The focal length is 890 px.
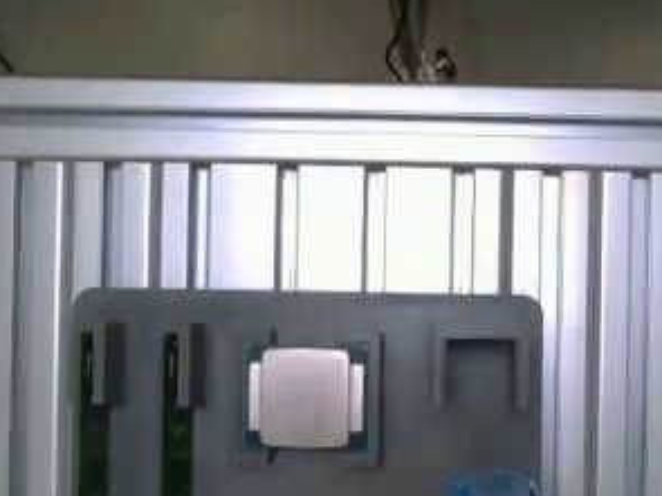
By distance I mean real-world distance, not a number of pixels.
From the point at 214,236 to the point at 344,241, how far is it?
0.058 meters

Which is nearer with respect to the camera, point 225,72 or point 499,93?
point 499,93

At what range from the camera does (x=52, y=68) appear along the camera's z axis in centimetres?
133.4

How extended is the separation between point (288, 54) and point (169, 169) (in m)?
0.916

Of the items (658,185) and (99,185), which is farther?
(99,185)

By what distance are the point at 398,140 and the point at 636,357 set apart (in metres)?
0.144

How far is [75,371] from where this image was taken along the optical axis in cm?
37.4

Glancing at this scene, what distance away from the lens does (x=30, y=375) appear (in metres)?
0.410

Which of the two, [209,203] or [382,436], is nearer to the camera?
[382,436]

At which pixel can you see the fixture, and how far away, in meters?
(299, 456), 0.382 meters

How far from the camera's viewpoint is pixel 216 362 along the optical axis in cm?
39.0

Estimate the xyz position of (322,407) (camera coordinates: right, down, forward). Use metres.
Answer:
(-0.003, 0.067, 0.370)

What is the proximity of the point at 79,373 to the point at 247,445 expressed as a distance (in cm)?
7.4

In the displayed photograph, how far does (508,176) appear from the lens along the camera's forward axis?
1.296ft

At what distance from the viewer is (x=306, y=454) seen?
381 mm

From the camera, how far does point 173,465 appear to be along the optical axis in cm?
38.0

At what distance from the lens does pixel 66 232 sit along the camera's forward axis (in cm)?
41.8

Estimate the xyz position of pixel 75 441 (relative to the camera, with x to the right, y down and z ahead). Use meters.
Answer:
(-0.104, 0.080, 0.373)
